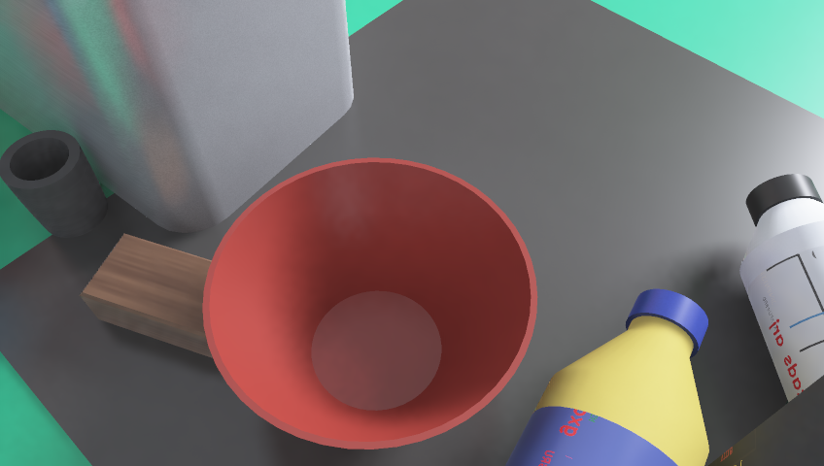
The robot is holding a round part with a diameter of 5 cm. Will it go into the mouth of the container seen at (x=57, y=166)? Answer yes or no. No
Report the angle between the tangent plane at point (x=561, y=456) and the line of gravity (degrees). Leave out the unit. 58
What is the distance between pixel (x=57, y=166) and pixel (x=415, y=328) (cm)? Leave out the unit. 20
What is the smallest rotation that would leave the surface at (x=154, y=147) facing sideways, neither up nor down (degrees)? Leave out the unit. 0
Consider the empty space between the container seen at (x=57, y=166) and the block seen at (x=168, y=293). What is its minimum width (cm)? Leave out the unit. 3
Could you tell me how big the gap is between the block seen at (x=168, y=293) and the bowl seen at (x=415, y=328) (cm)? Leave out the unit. 2
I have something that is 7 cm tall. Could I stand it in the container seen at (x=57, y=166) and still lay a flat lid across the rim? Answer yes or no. No
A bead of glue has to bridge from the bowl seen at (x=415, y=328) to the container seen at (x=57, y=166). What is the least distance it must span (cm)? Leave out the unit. 10
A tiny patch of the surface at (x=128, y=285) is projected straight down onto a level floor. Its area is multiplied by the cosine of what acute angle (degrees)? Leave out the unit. 0
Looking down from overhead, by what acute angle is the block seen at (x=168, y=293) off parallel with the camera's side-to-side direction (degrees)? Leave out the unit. 19
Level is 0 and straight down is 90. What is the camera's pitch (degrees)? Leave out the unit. 55
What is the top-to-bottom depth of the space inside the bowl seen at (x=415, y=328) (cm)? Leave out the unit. 6
